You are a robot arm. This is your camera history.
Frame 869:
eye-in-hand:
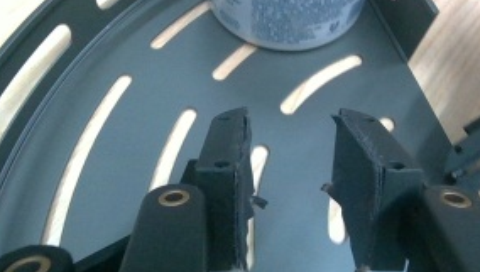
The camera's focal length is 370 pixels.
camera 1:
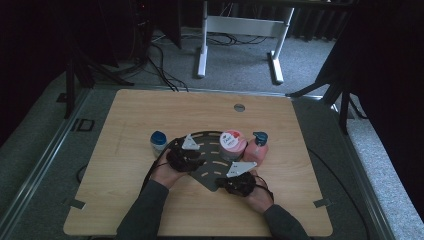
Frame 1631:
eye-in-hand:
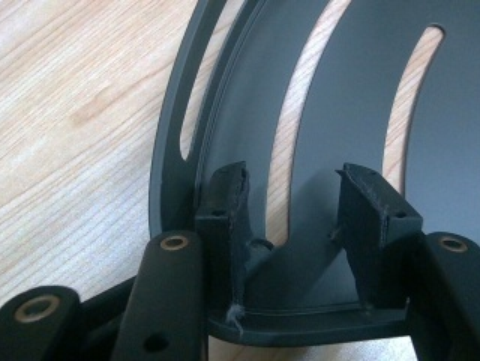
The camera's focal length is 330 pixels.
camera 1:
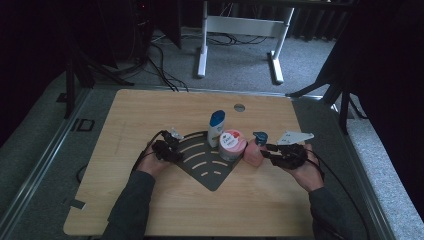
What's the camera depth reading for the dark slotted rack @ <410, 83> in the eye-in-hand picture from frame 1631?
~108 mm
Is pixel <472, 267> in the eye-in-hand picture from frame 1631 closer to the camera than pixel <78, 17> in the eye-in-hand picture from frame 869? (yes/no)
Yes
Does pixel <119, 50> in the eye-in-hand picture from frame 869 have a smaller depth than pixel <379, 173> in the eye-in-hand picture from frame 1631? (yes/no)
No
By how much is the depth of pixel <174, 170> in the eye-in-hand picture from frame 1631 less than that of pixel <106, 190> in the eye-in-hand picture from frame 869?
78 mm
